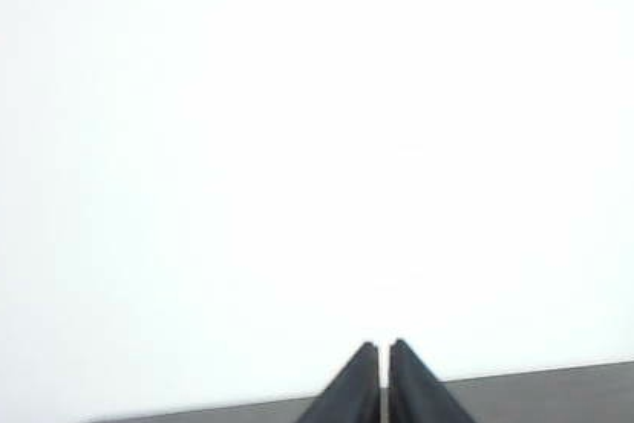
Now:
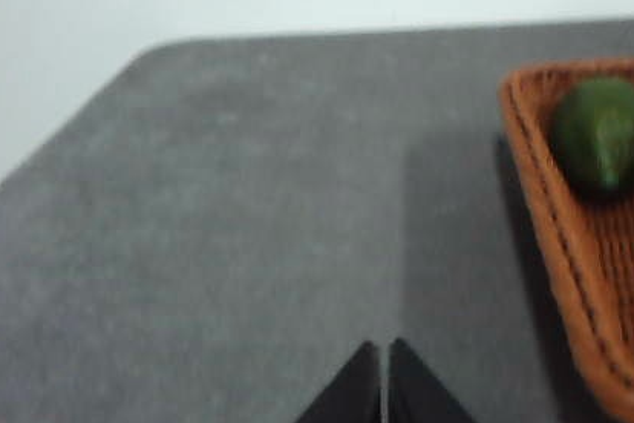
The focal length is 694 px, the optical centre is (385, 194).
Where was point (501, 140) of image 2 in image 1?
out of view
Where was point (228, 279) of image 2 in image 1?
out of view
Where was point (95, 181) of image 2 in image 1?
out of view
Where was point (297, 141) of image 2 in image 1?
out of view
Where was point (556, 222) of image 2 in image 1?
out of view
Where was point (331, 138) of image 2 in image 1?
out of view
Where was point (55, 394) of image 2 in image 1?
out of view
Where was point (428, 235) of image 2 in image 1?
out of view
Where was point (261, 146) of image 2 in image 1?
out of view
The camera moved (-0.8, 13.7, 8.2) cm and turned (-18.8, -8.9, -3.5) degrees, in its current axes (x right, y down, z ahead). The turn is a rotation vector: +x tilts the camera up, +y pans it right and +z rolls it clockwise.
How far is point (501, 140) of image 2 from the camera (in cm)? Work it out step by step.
Match in image 1: out of view, so can't triangulate
Depth by eye ≈ 48.3 cm
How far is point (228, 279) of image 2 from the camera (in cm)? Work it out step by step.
Match in image 1: out of view, so can't triangulate
Depth by eye ≈ 36.0 cm
